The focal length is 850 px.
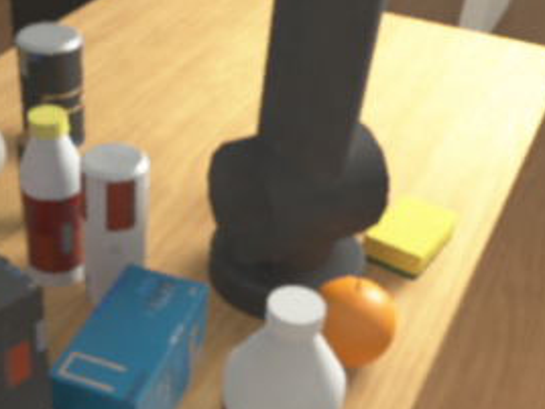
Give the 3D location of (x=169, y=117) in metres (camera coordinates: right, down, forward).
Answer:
(-0.119, -0.100, 0.986)

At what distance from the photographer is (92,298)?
69.2 cm

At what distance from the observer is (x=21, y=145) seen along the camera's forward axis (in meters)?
0.732

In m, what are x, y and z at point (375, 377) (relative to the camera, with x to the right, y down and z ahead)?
(0.079, 0.134, 0.669)

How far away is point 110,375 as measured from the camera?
53.0cm

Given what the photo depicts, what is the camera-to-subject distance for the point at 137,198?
2.114ft

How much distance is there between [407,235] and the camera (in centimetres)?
78.7

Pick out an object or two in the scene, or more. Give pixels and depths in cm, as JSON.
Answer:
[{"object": "sponge", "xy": [409, 237], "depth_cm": 78.5}, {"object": "box", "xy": [129, 363], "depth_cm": 54.1}]

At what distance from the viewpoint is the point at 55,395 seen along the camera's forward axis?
0.531 meters

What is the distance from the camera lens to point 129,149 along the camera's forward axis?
656mm

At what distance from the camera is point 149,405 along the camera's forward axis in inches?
21.32
